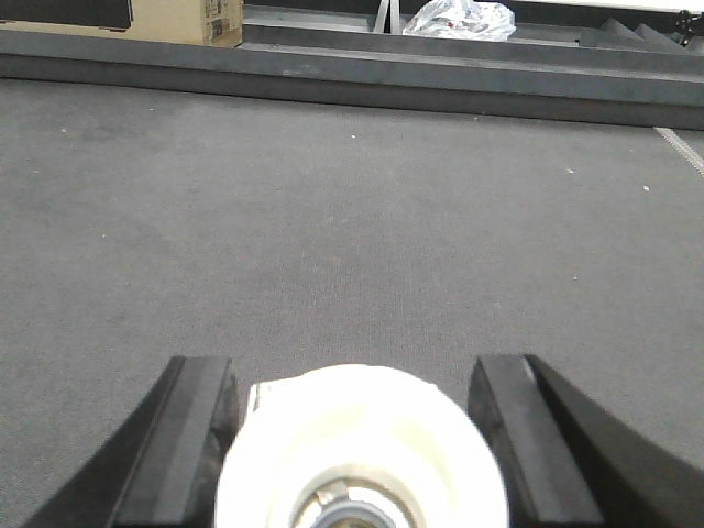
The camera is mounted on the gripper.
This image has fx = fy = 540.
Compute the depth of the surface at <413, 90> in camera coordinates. Roughly 84.1 cm
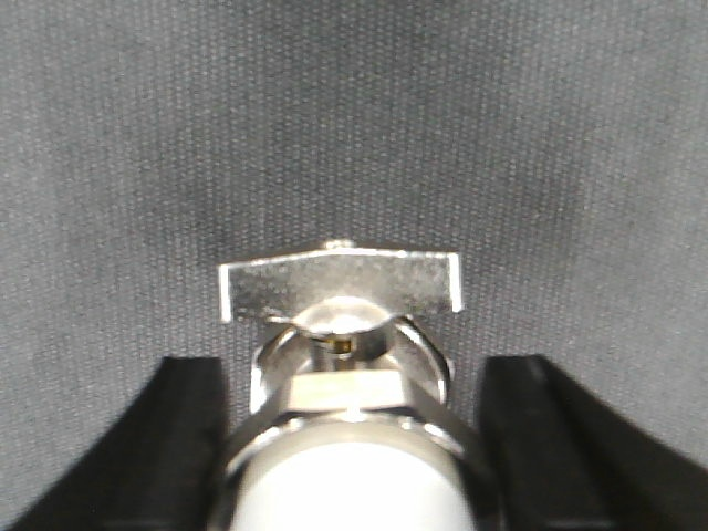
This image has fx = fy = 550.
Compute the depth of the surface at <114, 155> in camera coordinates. Roughly 15.4 cm
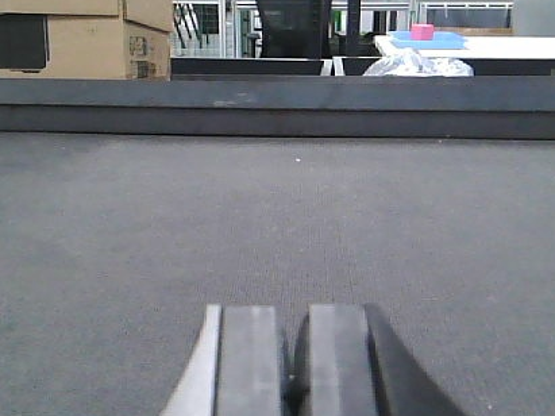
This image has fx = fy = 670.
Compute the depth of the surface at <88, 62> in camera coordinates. Roughly 92.0 cm
